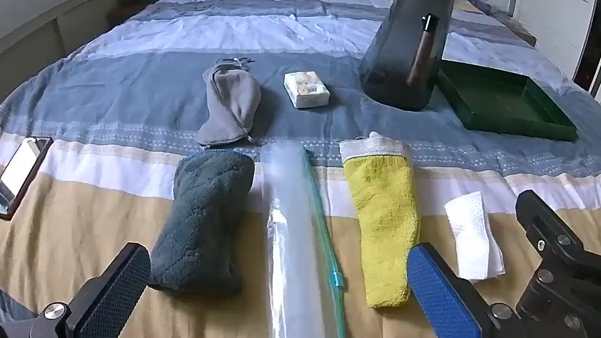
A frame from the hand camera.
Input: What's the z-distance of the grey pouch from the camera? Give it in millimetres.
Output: 427 millimetres
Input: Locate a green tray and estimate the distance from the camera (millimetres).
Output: column 506, row 105, 493 millimetres
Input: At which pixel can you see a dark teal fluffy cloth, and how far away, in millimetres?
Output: column 200, row 221, 252 millimetres
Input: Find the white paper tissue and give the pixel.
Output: column 474, row 236
